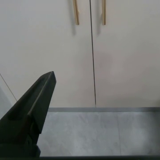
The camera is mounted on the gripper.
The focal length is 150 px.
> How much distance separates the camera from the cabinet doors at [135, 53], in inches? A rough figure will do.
21 inches
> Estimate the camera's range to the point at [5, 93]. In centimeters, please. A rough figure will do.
77 centimeters
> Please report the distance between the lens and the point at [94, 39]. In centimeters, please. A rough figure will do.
52 centimeters
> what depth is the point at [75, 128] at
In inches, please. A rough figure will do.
34 inches
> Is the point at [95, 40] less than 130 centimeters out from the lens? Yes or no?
yes
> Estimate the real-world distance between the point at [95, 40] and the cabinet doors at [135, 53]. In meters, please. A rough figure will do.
0.16 meters
